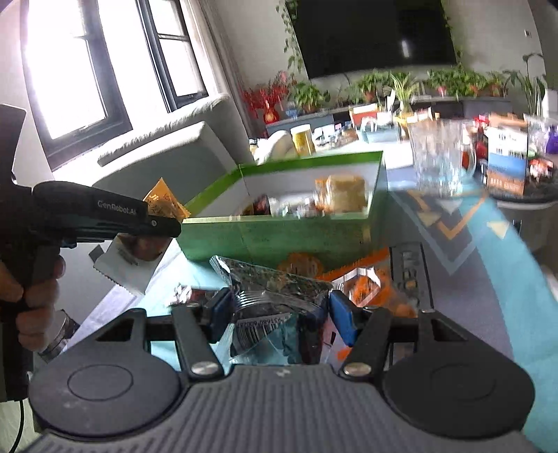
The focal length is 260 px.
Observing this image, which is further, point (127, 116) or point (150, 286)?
point (127, 116)

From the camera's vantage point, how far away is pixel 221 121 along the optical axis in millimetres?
710

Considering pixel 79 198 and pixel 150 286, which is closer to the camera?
pixel 79 198

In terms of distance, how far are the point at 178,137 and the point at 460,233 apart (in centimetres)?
69.2

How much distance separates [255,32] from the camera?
81.48 inches

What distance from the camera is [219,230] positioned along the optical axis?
30.3cm

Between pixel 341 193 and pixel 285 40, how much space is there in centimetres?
261.1

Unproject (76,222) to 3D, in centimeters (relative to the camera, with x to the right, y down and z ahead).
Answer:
(-11.7, -0.5, 11.3)

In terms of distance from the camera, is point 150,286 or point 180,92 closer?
point 150,286

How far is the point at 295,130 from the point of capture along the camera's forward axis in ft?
3.407

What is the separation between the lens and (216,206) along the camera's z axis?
0.436 meters

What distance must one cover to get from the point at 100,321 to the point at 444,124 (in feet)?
1.911

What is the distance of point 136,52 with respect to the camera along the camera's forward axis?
4.613ft

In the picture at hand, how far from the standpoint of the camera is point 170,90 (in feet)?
5.680

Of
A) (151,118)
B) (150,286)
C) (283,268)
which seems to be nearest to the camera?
(283,268)

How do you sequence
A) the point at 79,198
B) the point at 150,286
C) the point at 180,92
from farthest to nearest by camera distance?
the point at 180,92 > the point at 150,286 > the point at 79,198

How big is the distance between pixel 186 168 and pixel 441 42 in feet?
8.888

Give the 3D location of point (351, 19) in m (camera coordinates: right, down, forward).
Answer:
(0.669, -2.045, 1.799)

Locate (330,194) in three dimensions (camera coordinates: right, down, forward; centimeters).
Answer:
(5.0, -3.9, 26.0)

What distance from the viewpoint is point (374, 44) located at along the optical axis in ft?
6.248

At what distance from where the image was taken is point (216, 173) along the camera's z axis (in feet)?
2.402

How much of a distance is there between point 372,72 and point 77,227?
2719mm

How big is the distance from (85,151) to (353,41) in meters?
2.419
